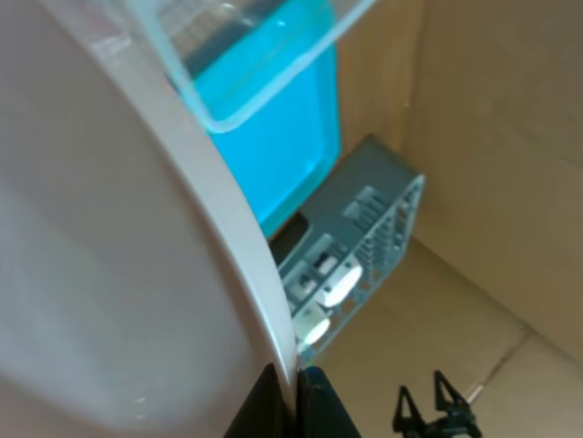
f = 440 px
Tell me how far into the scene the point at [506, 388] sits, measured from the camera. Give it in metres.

1.137

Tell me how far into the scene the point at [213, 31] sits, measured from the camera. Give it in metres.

0.308

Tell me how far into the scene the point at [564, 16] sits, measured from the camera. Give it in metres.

0.426

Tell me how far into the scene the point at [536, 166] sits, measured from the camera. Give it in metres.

0.618

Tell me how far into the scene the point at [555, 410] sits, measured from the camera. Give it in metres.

1.113

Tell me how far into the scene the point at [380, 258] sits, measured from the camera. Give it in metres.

0.963

